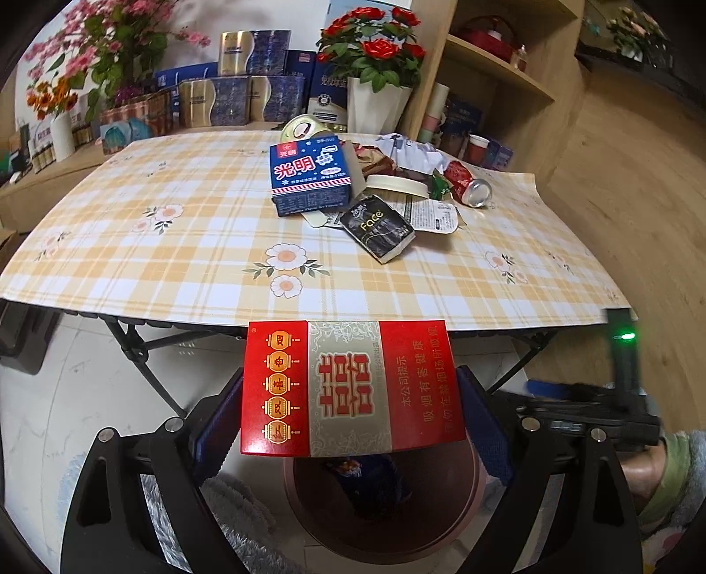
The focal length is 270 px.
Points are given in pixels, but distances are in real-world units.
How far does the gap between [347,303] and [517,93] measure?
3.360 feet

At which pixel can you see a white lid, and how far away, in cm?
(396, 185), 30.2 cm

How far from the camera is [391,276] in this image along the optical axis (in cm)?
25.9

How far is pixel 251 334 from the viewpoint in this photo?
4.22 inches

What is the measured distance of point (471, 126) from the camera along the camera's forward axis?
82.9cm

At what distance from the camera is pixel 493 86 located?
72.4cm

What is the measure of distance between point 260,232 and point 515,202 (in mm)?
586

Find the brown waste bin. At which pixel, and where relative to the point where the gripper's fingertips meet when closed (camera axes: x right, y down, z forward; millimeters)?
(463,499), offset (149, 237, 129)

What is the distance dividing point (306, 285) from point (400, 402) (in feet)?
0.499

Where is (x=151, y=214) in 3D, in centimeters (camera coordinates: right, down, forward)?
(-24.6, -9.7, 25.7)

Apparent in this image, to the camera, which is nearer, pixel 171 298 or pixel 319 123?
pixel 171 298

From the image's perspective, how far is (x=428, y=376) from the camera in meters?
0.104

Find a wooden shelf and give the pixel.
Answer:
(493, 66)

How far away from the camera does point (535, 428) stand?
6.4cm

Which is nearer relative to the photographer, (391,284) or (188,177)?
(391,284)

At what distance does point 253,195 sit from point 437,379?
1.016 ft

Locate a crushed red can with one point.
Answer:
(467, 187)

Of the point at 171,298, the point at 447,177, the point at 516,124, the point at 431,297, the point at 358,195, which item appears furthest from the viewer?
the point at 516,124

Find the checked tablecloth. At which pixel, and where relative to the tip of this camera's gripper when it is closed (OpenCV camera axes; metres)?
(177, 247), offset (-0.173, -0.080, 0.098)

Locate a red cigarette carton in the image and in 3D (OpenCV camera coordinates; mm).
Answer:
(347,388), at (-1, 36, 98)

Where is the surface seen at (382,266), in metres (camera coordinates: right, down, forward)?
(0.031, -0.027, 0.265)

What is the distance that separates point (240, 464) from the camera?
19.43 inches

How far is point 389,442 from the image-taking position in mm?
88
